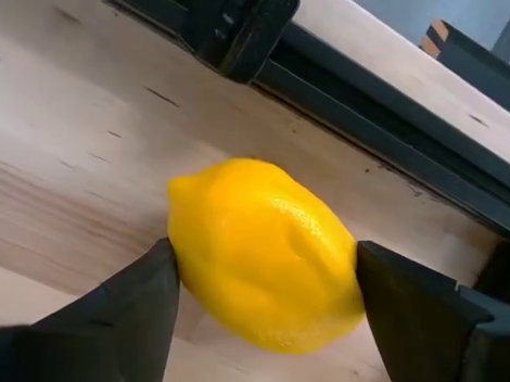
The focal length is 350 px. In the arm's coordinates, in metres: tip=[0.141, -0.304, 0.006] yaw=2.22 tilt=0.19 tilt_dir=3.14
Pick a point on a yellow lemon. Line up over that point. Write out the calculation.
Yellow lemon: pixel (262, 252)
Going straight down, the gripper lands at: (278, 256)
Error right in the image ≈ -0.008 m
Error up in the image ≈ 0.007 m
Image right, in the arm's axes = (cos(yaw), sin(yaw)) = (cos(2.22), sin(2.22)) = (-0.605, 0.797)
Image up, in the arm's axes = (-sin(yaw), cos(yaw)) = (-0.797, -0.605)
Move = error right * image right + error up * image up = -0.008 * (-0.605, 0.797) + 0.007 * (-0.797, -0.605) = (-0.001, -0.011) m
New position = tip + move = (0.141, -0.304) + (-0.001, -0.011) = (0.140, -0.315) m
Distance to move = sqrt((-0.001)^2 + (-0.011)^2) = 0.011 m
Already lined up (within 0.02 m)? 0.011 < 0.02, so yes
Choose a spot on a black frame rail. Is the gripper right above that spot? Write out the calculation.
Black frame rail: pixel (398, 129)
Going straight down, the gripper lands at: (278, 256)
Error right in the image ≈ 0.041 m
Error up in the image ≈ 0.039 m
Image right, in the arm's axes = (cos(yaw), sin(yaw)) = (cos(2.22), sin(2.22)) = (-0.605, 0.797)
Image up, in the arm's axes = (-sin(yaw), cos(yaw)) = (-0.797, -0.605)
Move = error right * image right + error up * image up = 0.041 * (-0.605, 0.797) + 0.039 * (-0.797, -0.605) = (-0.056, 0.009) m
New position = tip + move = (0.141, -0.304) + (-0.056, 0.009) = (0.085, -0.295) m
Distance to move = sqrt((-0.056)^2 + 0.009^2) = 0.057 m
Lined up (within 0.02 m)? 0.057 >= 0.02, so no
